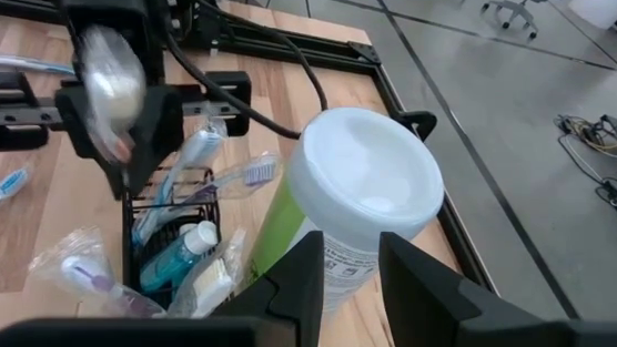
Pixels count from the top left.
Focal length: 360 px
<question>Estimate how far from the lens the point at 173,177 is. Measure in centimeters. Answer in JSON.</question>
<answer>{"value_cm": 27.5}</answer>
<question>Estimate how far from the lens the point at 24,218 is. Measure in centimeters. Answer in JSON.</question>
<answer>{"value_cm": 34.9}</answer>
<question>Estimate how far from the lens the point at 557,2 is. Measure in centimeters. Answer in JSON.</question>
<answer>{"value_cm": 528.4}</answer>
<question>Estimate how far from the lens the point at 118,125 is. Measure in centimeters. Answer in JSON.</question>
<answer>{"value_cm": 22.6}</answer>
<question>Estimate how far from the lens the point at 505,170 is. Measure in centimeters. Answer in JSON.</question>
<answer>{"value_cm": 234.4}</answer>
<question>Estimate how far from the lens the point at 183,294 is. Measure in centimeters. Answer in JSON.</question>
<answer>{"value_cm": 21.5}</answer>
